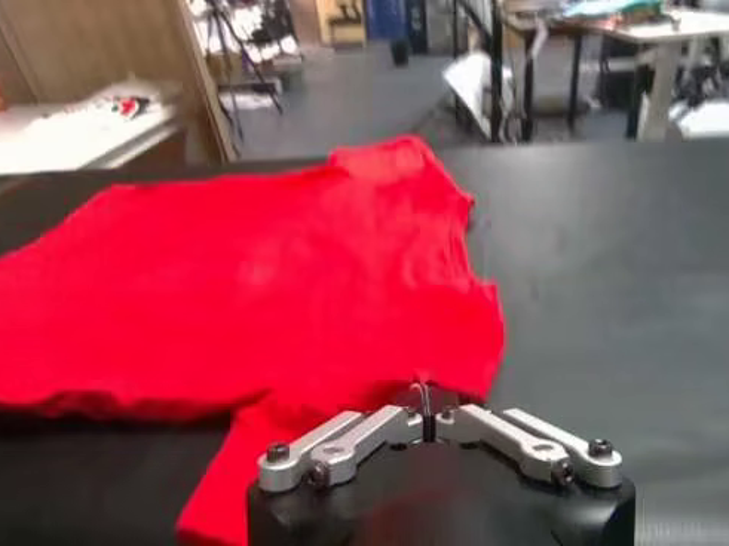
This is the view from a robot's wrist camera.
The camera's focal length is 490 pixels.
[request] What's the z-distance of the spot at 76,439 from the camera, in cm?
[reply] 33.7
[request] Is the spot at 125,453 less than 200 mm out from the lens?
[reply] no
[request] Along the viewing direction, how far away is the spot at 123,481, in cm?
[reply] 30.3
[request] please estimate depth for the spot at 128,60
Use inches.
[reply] 58.2
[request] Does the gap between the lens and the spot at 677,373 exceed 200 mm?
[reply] yes
